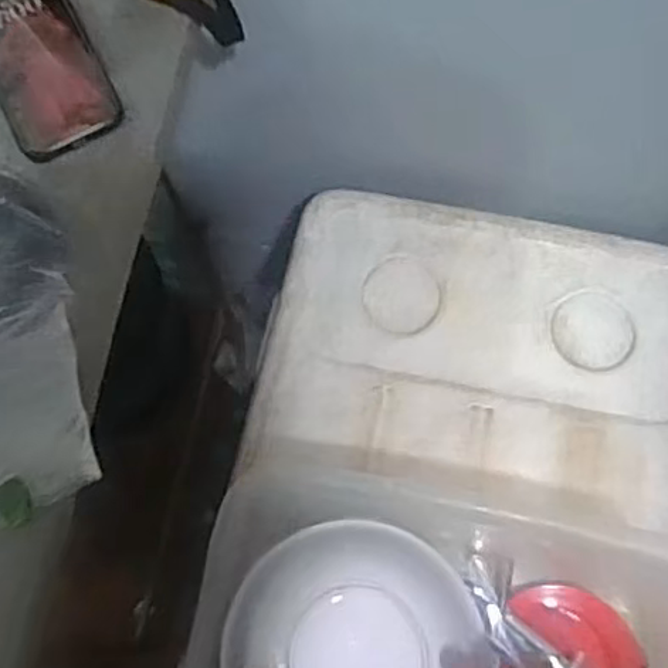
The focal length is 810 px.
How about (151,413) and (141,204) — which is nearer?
(141,204)

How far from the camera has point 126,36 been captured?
0.57 meters

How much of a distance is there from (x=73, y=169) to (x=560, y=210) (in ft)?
1.96

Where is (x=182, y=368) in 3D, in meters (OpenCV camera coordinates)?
(-0.216, 0.047, 1.153)

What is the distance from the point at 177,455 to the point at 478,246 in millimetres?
538

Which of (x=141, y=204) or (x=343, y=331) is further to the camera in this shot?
(x=343, y=331)

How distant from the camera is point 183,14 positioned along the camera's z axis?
0.59 metres

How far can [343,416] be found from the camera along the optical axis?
0.81 metres

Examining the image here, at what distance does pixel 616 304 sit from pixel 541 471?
19.3cm

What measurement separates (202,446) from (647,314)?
2.058 ft

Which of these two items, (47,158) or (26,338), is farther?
(47,158)

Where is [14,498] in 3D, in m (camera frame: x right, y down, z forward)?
(-0.188, 0.096, 0.480)

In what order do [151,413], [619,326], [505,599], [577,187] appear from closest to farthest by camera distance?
1. [505,599]
2. [619,326]
3. [577,187]
4. [151,413]

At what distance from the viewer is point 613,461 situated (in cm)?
79.7

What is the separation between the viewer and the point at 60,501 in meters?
0.48

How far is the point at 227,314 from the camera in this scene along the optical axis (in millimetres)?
1213

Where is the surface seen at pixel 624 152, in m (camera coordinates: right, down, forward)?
(0.322, -0.202, 0.899)

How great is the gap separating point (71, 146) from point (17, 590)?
0.28 meters

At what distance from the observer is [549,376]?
0.83m

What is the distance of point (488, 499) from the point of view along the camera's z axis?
774 millimetres

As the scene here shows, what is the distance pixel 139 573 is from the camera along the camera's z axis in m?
1.10

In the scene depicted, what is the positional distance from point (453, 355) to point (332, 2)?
1.215 ft

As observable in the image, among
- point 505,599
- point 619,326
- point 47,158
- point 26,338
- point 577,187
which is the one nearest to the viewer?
point 26,338
